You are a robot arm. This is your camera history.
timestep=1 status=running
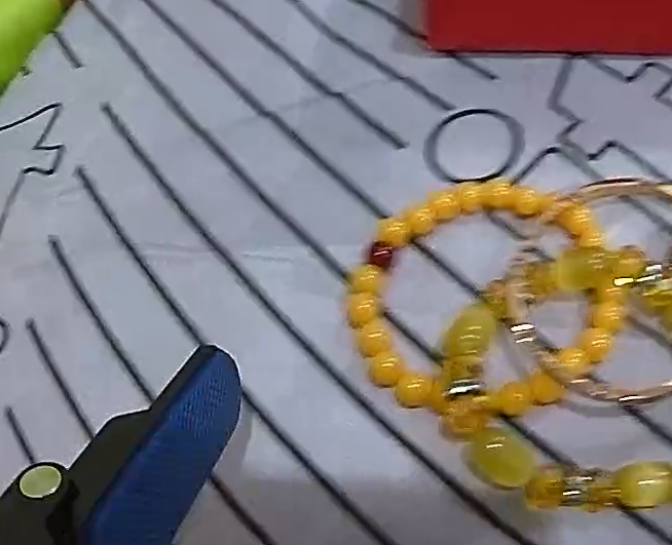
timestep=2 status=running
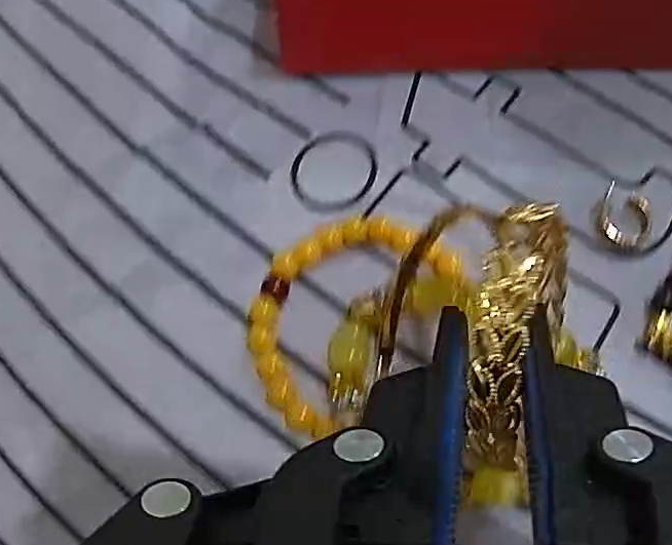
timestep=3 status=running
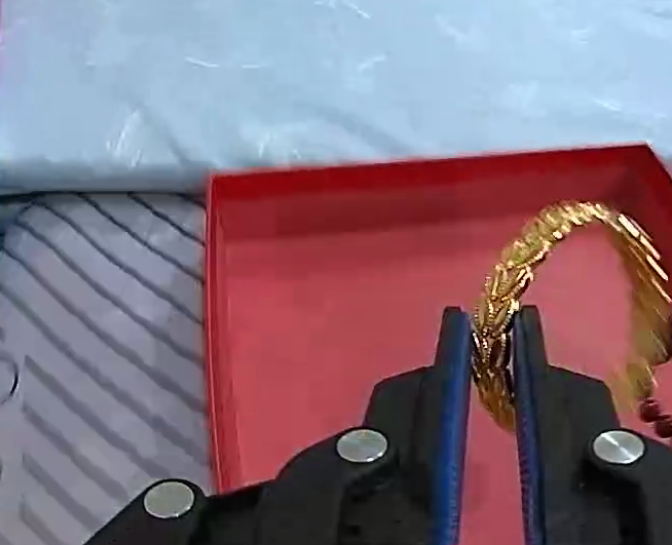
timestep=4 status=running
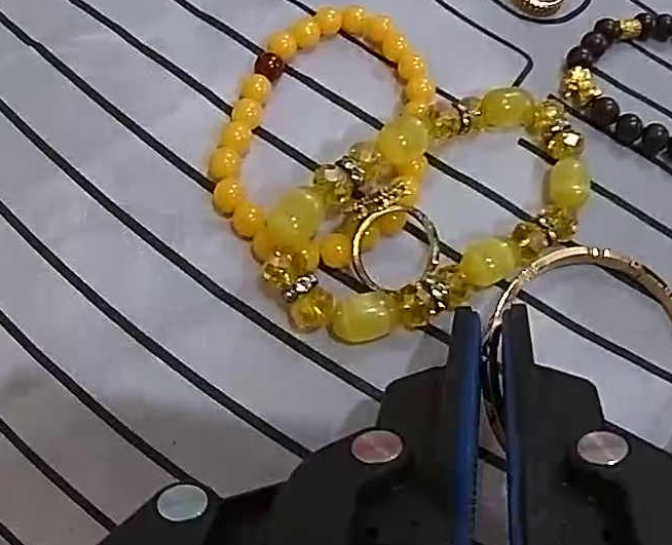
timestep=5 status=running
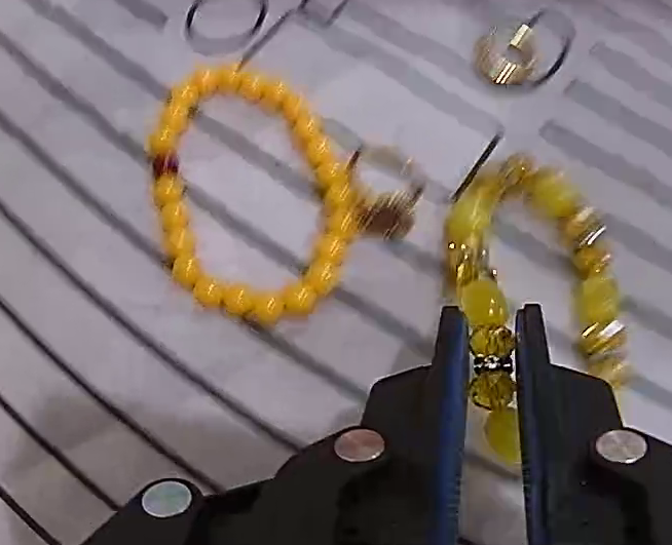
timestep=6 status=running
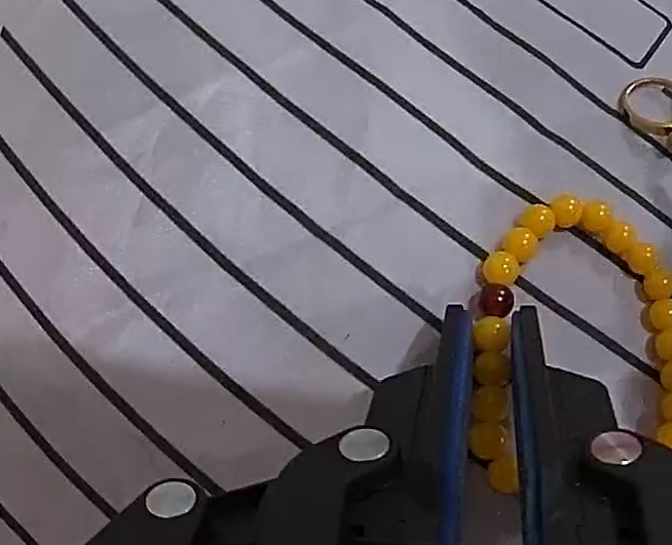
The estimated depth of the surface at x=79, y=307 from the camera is 13 centimeters.
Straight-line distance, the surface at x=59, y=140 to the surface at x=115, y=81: 2 centimeters.
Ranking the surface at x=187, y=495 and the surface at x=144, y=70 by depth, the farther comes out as the surface at x=144, y=70.
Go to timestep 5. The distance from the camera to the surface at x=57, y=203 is 16 centimeters.
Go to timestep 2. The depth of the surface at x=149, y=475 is 15 centimeters.
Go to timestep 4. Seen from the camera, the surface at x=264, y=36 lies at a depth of 16 centimeters.
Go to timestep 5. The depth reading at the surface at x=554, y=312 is 15 centimeters.
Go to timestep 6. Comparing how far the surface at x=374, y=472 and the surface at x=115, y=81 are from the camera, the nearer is the surface at x=374, y=472.
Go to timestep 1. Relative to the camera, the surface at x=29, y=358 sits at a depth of 16 centimeters.
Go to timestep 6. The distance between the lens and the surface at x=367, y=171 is 14 centimeters.
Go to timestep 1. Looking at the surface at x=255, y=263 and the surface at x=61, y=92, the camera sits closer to the surface at x=255, y=263.
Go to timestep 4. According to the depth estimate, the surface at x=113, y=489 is 12 centimeters from the camera.
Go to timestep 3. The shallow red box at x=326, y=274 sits 32 centimeters from the camera.
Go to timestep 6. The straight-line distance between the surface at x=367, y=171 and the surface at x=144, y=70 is 6 centimeters.
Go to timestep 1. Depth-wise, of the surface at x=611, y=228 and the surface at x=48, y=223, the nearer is the surface at x=611, y=228.
